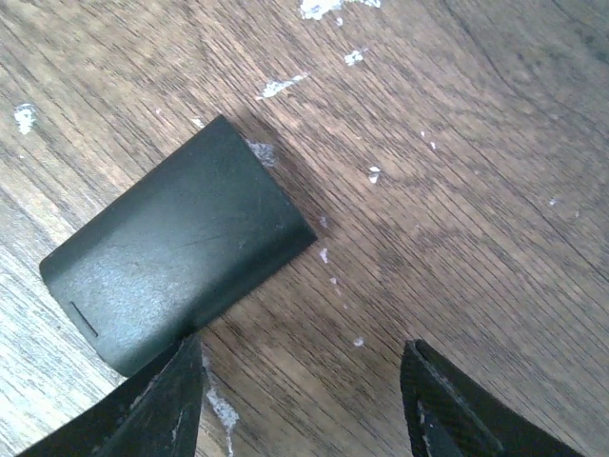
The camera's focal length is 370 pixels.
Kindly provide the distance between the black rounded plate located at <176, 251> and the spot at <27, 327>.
A straight line from the black rounded plate located at <176, 251> to the spot at <27, 327> would be 5.0 cm long.

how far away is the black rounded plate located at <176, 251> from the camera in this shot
The black rounded plate located at <176, 251> sits 8.7 cm from the camera.

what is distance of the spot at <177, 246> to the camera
Seen from the camera, the spot at <177, 246> lies at a depth of 8.7 cm.

